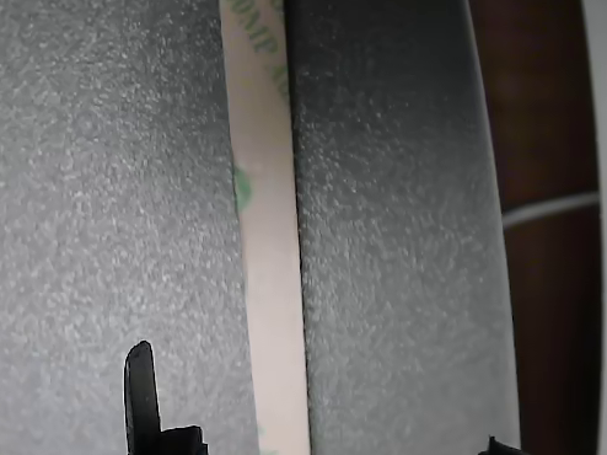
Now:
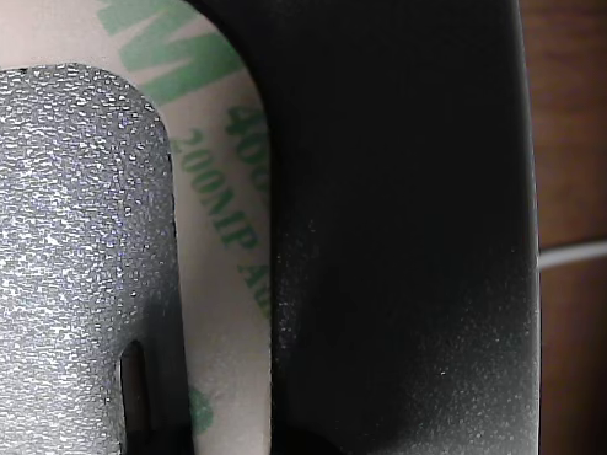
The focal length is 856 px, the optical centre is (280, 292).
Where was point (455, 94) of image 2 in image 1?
out of view
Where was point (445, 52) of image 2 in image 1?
out of view
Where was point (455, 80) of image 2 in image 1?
out of view
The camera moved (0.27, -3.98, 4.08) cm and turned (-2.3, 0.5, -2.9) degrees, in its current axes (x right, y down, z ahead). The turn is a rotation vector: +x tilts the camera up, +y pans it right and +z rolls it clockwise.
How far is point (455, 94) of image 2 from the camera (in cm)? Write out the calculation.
Match in image 1: out of view, so can't triangulate
Depth by eye ≈ 9.5 cm
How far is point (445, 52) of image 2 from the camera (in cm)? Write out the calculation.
Match in image 1: out of view, so can't triangulate
Depth by eye ≈ 9.2 cm
